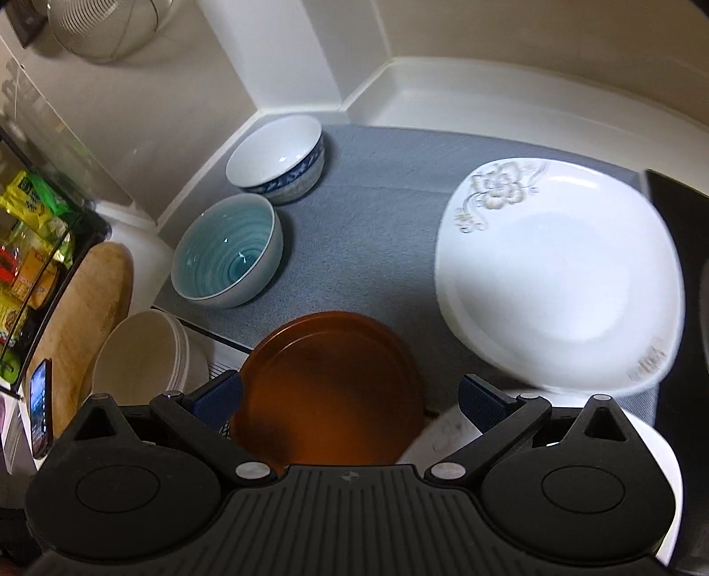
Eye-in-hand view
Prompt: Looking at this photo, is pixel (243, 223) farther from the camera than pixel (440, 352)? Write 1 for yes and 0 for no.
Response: 1

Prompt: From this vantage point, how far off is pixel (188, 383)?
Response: 24.8 cm

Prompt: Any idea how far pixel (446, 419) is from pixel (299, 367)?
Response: 12.2 cm

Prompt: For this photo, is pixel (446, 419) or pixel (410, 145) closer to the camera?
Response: pixel (446, 419)

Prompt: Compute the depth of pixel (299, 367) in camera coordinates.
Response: 26.0 cm

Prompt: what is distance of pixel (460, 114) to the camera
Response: 36.5 cm

